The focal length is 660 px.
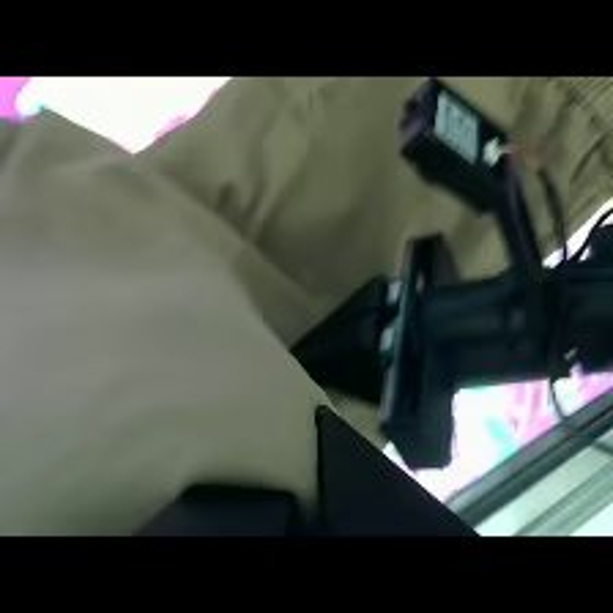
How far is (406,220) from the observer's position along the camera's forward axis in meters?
0.469

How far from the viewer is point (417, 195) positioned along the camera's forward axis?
18.54 inches

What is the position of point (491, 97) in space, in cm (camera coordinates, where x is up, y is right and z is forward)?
(16.4, 15.3, 49.0)

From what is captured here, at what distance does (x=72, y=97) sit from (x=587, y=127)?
1.266 ft

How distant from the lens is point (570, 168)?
515 millimetres

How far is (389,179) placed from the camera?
1.509ft

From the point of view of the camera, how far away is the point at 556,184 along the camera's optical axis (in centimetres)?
51.3

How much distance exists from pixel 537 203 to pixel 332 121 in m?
0.183

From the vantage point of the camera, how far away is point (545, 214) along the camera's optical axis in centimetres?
50.9

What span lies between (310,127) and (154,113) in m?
0.099

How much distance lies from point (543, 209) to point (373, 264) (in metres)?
0.154

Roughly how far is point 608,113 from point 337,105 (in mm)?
238

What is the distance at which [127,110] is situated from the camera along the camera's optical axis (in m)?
0.400

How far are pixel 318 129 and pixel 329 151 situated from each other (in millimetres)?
16

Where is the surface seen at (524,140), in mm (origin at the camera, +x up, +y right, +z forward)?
(135, 182, 503)

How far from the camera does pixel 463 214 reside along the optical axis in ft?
1.597

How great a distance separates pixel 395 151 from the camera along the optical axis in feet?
1.508

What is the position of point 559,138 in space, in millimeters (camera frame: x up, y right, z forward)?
(139, 213, 511)
